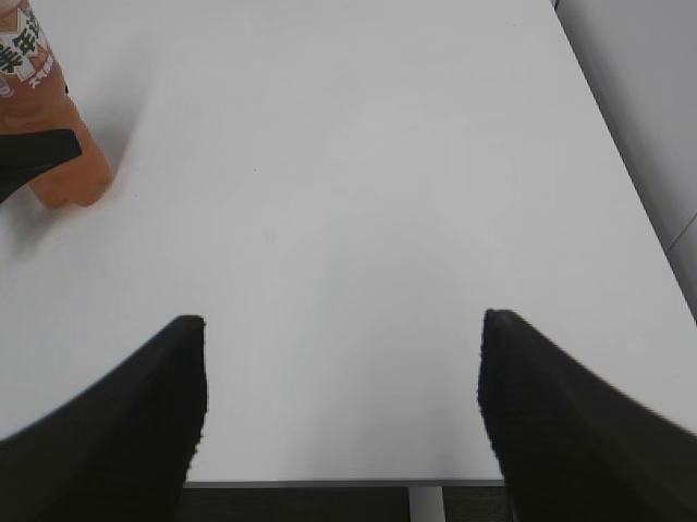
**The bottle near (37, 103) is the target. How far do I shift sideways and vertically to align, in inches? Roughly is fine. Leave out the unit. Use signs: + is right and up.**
[-8, 0]

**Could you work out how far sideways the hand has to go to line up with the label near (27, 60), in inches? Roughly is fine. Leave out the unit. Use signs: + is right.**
-8

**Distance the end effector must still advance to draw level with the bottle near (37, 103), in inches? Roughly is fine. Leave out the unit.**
11

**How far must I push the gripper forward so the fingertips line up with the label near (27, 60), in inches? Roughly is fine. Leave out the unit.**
11

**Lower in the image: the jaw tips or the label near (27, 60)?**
the jaw tips

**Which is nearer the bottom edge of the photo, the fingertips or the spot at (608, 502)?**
the spot at (608, 502)

